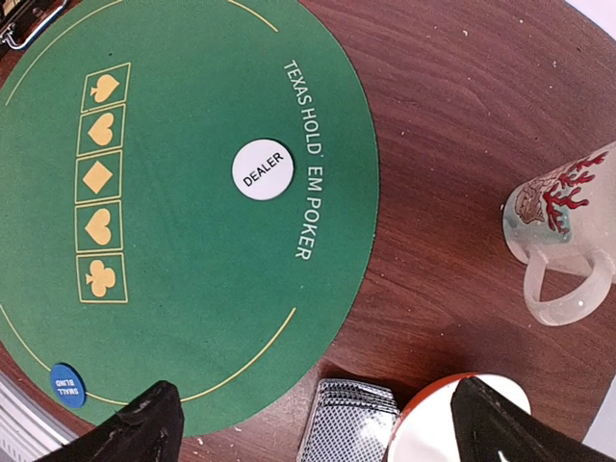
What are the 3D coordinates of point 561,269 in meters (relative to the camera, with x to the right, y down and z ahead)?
(0.179, 0.029, 0.187)

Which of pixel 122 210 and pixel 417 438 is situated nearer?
pixel 417 438

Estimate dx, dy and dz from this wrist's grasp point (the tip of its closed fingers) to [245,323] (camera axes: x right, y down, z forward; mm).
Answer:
(-54, 18, 151)

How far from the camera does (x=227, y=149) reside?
0.812 ft

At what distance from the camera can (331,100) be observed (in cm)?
24.8

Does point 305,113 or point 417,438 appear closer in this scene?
point 417,438

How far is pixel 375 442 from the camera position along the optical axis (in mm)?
213

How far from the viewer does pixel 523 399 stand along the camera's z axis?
189 mm

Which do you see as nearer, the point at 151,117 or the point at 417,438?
the point at 417,438

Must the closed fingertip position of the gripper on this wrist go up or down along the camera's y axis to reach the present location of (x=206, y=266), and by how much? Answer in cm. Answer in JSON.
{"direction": "up", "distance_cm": 2.6}

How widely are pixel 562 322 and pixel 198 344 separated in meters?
0.255

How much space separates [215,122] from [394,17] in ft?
0.624

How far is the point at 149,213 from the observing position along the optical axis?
9.69 inches

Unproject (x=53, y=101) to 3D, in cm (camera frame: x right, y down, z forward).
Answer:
(-27.4, -13.5, 24.9)

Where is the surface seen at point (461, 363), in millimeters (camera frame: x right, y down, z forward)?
(127, 115, 244)

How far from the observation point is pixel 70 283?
0.802 feet

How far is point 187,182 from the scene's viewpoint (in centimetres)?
24.7

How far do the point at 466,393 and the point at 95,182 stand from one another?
0.307 m

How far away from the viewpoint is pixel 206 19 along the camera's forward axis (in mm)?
251

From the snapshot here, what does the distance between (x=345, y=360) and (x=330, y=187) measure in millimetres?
136

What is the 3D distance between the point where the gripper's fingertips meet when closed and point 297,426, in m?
0.186

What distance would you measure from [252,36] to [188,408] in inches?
13.07

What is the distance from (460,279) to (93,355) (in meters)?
0.335

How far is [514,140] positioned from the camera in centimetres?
25.0

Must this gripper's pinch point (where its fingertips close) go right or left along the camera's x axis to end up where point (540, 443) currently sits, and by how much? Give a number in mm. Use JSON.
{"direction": "right", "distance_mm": 49}
